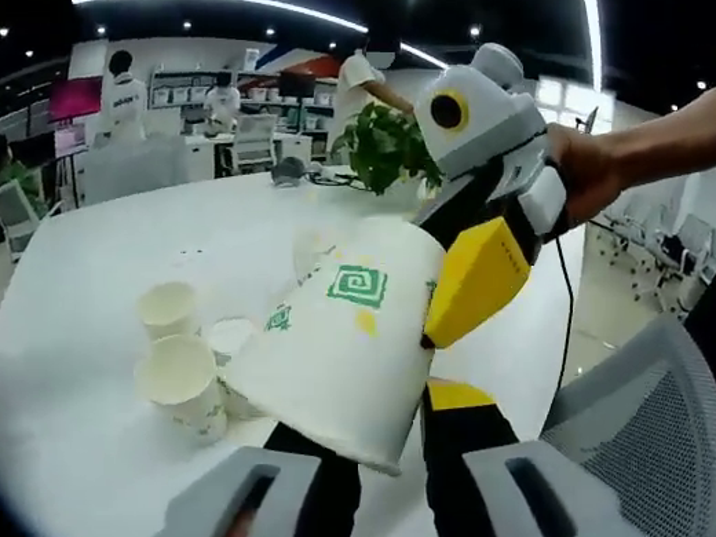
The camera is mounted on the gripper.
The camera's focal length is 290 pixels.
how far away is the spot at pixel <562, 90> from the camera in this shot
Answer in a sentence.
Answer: The z-distance from the camera to the spot at pixel <562, 90> is 354 cm.
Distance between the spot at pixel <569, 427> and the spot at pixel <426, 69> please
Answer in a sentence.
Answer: A string stretched from the spot at pixel <569, 427> to the spot at pixel <426, 69> would measure 651 cm.
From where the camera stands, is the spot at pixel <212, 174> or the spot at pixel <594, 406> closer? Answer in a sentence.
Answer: Of the spot at pixel <212, 174> and the spot at pixel <594, 406>, the shallower in depth is the spot at pixel <594, 406>.
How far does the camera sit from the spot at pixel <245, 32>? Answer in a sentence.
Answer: Relative to the camera, the spot at pixel <245, 32> sits at a depth of 346 cm.
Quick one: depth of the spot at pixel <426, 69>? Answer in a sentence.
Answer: The scene depth at the spot at pixel <426, 69> is 495 cm.
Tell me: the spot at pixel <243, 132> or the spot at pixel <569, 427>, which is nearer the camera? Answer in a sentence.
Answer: Of the spot at pixel <243, 132> and the spot at pixel <569, 427>, nearest the camera position is the spot at pixel <569, 427>.
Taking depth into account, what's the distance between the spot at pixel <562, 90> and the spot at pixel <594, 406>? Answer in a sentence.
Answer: As the crow flies, the spot at pixel <562, 90> to the spot at pixel <594, 406> is 580 cm.
